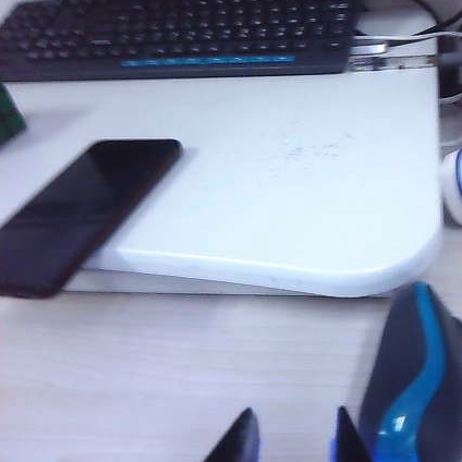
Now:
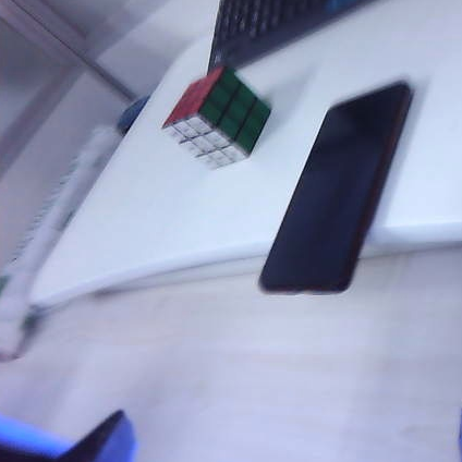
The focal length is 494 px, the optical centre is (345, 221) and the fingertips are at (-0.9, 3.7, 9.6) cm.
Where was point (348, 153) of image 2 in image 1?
[99, 181]
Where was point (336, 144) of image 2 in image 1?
[88, 172]
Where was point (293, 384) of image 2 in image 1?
out of view
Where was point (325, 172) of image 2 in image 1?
[68, 192]
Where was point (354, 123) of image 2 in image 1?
[113, 158]
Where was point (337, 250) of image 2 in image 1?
[58, 258]
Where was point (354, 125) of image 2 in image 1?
[113, 160]
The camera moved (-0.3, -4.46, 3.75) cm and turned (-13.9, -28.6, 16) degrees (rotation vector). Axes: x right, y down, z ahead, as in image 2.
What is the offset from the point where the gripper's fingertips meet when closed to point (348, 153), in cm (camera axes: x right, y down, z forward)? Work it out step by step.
Match in image 1: (99, 181)
Lens distortion: small
With the camera's turn undone = (99, 181) rotated by (13.9, 28.6, -16) degrees = (340, 99)
Disparity in y = 99 - 153 = -54 px
Pixels from centre = 99 - 221 = -122 px
Depth = (focal length × move down - pixels from centre × move ahead) / disparity = (494 × (-4.46) - (-122) × 3.75) / (-54) = (-2203.24 - (-457.5)) / (-54) = -1745.74 / (-54) = 32.3 cm
Right of the camera = (x - centre x) × depth / focal length = (348 - 345) × 32.3 / 494 = 0.2 cm
Down from the camera = (y - centre y) × depth / focal length = (153 - 221) × 32.3 / 494 = -4.4 cm
From the fingertips = (right, down, depth) - fingertips = (0.2, -4.4, 32.3) - (-0.9, 3.7, 9.6) = (1.1, -8.1, 22.7) cm
Between the fingers? no
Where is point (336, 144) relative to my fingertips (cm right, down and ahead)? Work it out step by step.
Match in image 1: (88, 172)
Lens distortion: small
With the camera's turn undone = (88, 172) rotated by (13.9, 28.6, -16) degrees = (329, 94)
Disparity in y = 94 - 144 = -50 px
Pixels from centre = 94 - 221 = -127 px
Depth = (focal length × move down - pixels from centre × move ahead) / disparity = (494 × (-4.46) - (-127) × 3.75) / (-50) = (-2203.24 - (-476.25)) / (-50) = -1726.99 / (-50) = 34.5 cm
Right of the camera = (x - centre x) × depth / focal length = (336 - 345) × 34.5 / 494 = -0.6 cm
Down from the camera = (y - centre y) × depth / focal length = (144 - 221) × 34.5 / 494 = -5.4 cm
From the fingertips = (right, down, depth) - fingertips = (-0.6, -5.4, 34.5) - (-0.9, 3.7, 9.6) = (0.3, -9.1, 24.9) cm
Between the fingers? no
